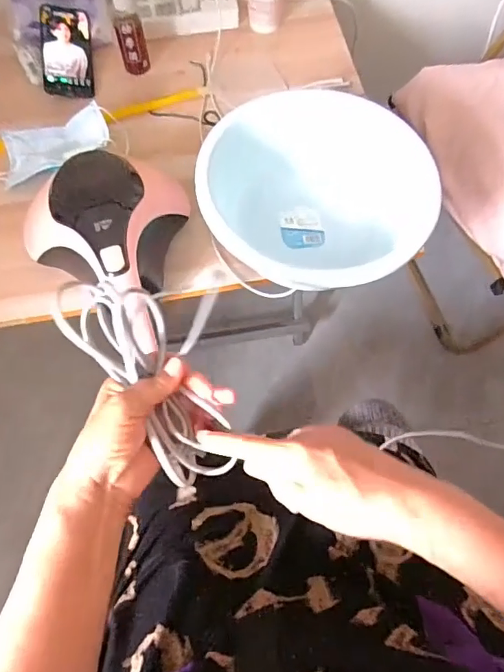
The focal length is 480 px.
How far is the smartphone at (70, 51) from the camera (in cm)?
77.9
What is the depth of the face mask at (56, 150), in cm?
66.9
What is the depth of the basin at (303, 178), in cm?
62.1
